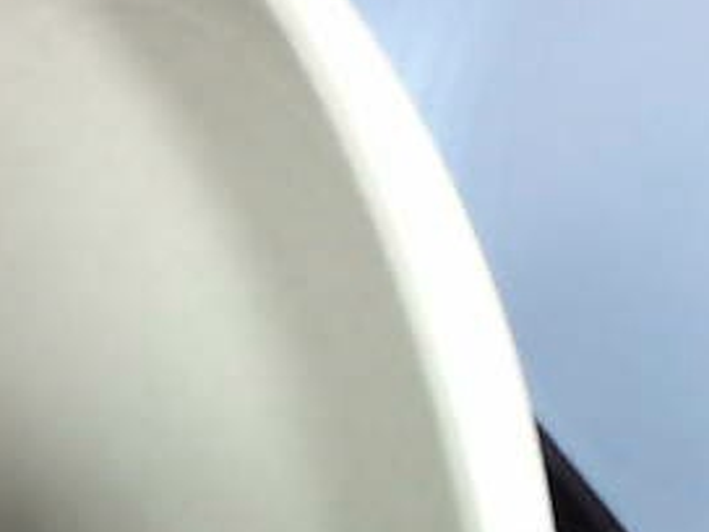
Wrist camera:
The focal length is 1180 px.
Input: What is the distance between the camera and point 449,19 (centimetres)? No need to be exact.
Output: 27 centimetres
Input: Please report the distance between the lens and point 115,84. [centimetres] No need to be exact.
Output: 17 centimetres
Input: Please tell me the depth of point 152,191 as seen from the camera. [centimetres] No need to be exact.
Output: 17 centimetres
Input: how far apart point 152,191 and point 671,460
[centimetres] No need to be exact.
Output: 13 centimetres
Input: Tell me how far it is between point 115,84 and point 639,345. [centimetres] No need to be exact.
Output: 13 centimetres
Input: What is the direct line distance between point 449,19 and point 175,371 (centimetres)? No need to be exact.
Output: 13 centimetres
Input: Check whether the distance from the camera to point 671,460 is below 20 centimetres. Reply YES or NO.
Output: NO
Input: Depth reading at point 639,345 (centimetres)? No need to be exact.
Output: 25 centimetres
